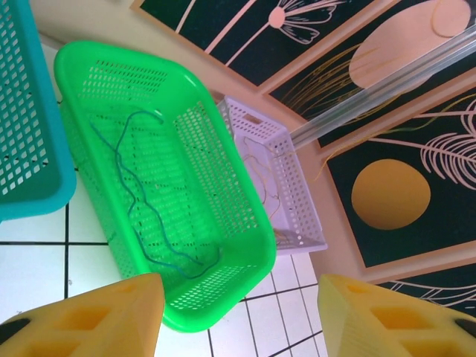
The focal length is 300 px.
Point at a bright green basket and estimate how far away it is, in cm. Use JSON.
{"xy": [179, 163], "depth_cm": 53.5}
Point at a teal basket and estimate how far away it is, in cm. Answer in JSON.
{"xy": [37, 169], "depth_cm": 27.8}
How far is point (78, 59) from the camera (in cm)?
35.2
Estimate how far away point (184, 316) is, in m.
0.31
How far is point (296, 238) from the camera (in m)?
0.72
